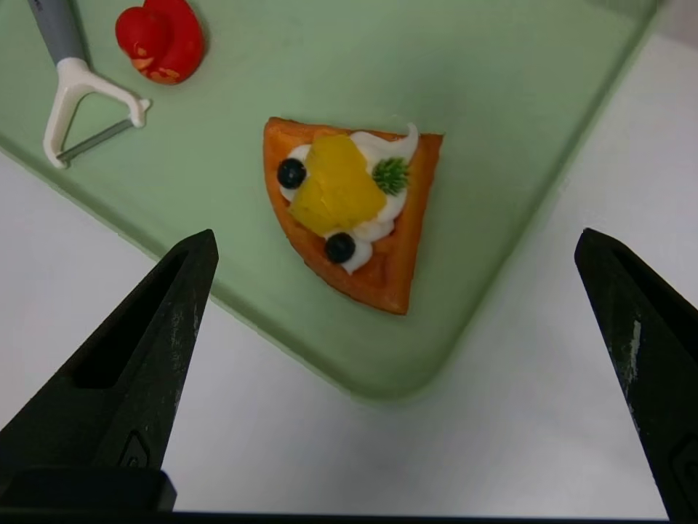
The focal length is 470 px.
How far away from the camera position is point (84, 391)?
0.071m

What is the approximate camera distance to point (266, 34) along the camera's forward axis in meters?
0.273

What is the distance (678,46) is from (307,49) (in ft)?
0.613

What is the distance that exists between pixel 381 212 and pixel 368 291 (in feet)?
0.113

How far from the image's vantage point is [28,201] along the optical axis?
299 millimetres

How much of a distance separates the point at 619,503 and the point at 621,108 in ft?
0.591

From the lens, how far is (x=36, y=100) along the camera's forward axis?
1.004 ft

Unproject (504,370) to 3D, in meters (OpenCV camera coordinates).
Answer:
(0.073, 0.051, 0.219)

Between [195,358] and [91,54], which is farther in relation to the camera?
[91,54]

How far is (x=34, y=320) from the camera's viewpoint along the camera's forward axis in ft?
0.936

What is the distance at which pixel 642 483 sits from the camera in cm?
20.0

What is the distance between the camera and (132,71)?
0.956 ft

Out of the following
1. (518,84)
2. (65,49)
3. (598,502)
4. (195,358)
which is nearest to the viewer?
(598,502)

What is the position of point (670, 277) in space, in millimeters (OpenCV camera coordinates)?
(144, 7, 209)

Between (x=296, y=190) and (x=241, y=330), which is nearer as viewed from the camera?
(x=296, y=190)

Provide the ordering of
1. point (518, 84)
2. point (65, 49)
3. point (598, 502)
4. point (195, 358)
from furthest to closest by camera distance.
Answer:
point (65, 49) > point (195, 358) > point (518, 84) > point (598, 502)

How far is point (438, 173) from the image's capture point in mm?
238

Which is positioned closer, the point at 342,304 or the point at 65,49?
the point at 342,304

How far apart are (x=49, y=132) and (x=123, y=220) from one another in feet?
0.240

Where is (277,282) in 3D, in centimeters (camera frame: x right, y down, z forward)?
(-3.8, 1.1, 25.0)

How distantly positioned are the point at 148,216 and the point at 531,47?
0.227 meters

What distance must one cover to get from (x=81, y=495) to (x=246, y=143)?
9.16 inches

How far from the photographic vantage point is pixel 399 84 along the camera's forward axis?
0.818 feet
